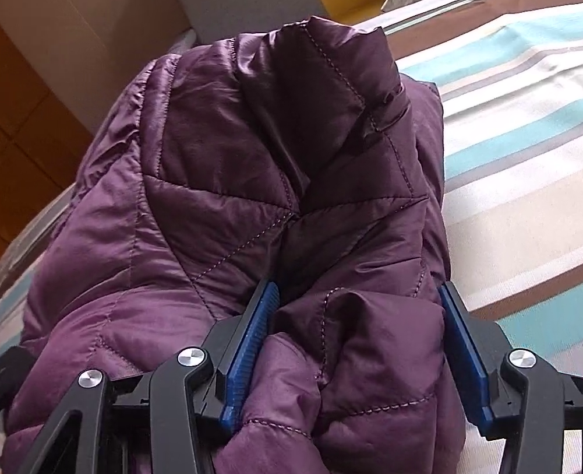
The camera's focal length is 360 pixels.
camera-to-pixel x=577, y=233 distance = 14 centimetres
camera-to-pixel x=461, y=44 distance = 25 centimetres
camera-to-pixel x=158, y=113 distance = 16 centimetres
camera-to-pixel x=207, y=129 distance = 14 centimetres
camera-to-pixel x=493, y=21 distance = 25 centimetres
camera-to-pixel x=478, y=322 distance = 9 centimetres
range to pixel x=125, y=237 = 15 centimetres
